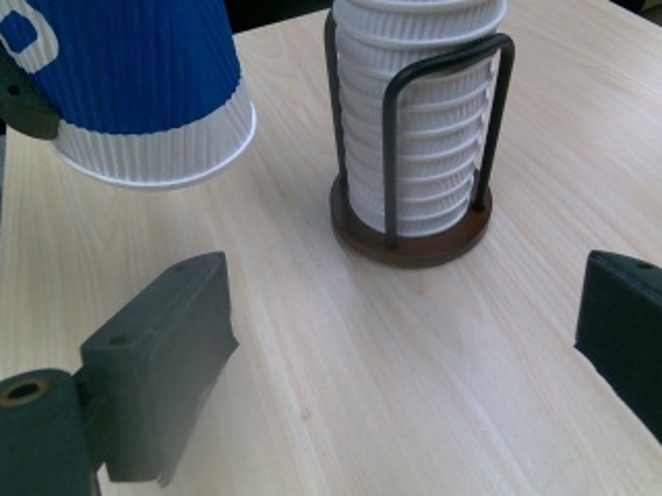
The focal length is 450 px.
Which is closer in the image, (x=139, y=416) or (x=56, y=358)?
(x=139, y=416)

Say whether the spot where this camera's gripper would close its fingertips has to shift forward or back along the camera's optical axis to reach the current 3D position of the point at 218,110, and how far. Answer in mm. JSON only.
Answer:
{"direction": "forward", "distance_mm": 40}

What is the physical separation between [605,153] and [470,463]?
24.7cm

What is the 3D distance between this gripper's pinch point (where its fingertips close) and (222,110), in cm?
8.6

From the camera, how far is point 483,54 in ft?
0.606

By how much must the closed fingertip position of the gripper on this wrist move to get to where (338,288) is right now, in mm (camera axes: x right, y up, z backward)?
(-12, -18, -161)

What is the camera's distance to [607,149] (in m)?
0.320

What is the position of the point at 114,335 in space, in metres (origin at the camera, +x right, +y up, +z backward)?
(-0.032, -0.013, -0.069)

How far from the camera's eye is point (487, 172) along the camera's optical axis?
25.7 cm

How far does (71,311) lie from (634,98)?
446 millimetres

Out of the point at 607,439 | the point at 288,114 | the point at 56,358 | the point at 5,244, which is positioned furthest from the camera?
the point at 288,114

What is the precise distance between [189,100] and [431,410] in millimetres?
177

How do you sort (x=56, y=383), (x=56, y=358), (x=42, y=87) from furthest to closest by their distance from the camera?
(x=56, y=358), (x=42, y=87), (x=56, y=383)

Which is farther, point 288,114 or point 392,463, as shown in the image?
point 288,114

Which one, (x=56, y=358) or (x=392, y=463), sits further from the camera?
(x=56, y=358)

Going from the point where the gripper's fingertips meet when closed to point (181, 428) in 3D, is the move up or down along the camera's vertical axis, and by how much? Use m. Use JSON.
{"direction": "down", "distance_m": 0.024}

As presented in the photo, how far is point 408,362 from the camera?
0.238 metres

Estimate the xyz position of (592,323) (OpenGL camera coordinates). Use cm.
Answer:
(5.4, -1.5, -8.8)

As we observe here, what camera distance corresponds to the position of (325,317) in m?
0.261

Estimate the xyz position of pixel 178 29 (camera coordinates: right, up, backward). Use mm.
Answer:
(-43, 62, -130)

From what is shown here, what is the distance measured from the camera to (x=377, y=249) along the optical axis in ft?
0.891

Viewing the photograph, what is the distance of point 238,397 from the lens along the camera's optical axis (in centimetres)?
23.7

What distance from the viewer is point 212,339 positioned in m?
0.089

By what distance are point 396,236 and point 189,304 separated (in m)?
0.194

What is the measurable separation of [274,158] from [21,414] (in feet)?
1.015

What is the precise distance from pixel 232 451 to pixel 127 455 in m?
0.166

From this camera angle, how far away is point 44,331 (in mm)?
277
